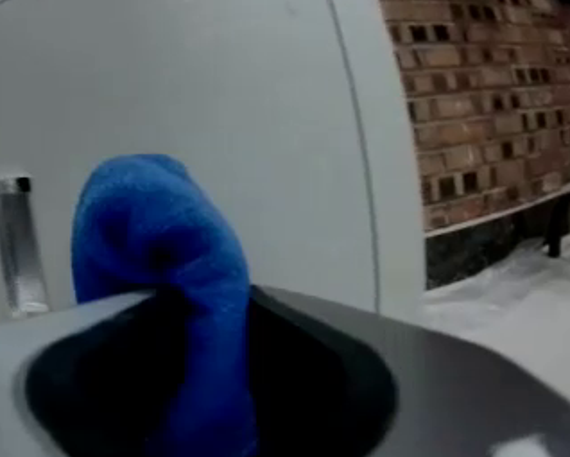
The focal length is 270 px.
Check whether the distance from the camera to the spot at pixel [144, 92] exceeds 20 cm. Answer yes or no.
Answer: No
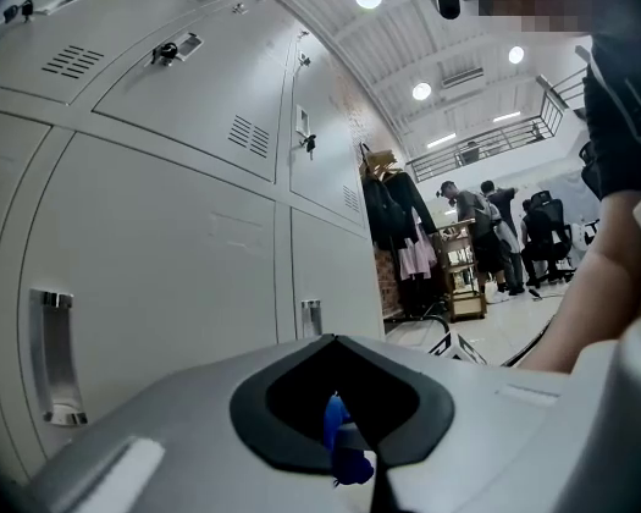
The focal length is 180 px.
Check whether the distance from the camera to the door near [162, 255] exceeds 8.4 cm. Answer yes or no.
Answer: Yes
